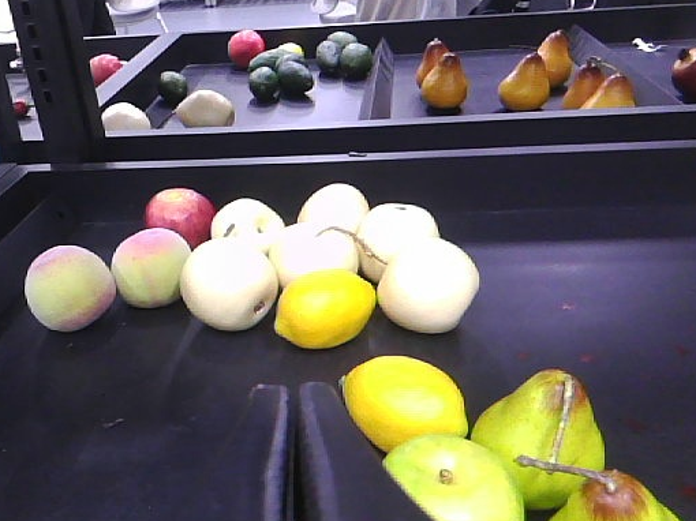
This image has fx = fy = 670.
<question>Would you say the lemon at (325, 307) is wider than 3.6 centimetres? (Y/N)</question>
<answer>Y</answer>
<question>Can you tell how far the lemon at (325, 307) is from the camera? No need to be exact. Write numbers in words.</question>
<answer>fifty-five centimetres</answer>
